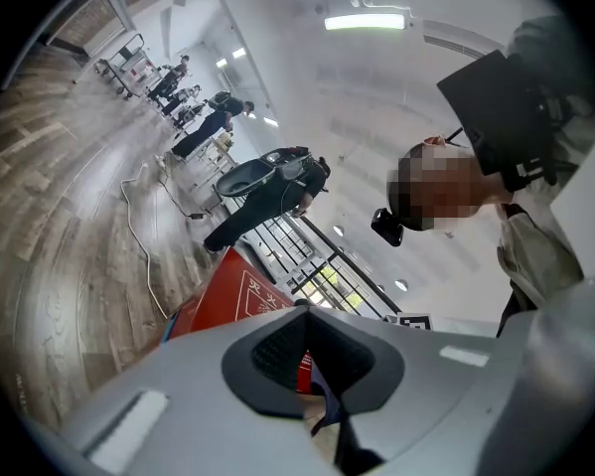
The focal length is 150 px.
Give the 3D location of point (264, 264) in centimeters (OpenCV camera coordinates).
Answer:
(-49.6, 40.5, 222.7)

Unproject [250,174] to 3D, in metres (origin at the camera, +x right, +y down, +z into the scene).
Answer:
(-0.374, -0.505, 1.119)

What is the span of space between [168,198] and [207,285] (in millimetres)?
1614

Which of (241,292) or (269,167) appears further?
(269,167)

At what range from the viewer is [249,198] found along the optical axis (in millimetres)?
1258

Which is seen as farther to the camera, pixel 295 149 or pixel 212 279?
pixel 295 149

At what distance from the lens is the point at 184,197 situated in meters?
1.538

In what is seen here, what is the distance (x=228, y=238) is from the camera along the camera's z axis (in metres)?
1.288

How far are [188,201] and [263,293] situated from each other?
6.315 feet

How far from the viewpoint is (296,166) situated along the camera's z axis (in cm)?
114.1

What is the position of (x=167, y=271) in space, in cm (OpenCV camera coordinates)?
(-73.0, 19.0, 69.1)

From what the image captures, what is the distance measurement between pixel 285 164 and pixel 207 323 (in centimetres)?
116.8

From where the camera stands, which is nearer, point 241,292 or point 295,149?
point 241,292

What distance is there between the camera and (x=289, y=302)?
0.962 feet

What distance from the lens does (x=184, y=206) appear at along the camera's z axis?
1399 mm

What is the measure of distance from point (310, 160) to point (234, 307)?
51.81 inches

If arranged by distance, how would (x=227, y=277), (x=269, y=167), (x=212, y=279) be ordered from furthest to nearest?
(x=269, y=167)
(x=227, y=277)
(x=212, y=279)

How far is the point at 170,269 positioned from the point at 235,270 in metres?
0.831

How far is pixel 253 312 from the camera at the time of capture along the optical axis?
0.174 metres

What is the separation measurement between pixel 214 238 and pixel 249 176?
62.8cm

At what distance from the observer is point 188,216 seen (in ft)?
4.371

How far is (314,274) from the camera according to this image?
2060mm

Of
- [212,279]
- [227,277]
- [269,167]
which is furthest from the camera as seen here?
[269,167]
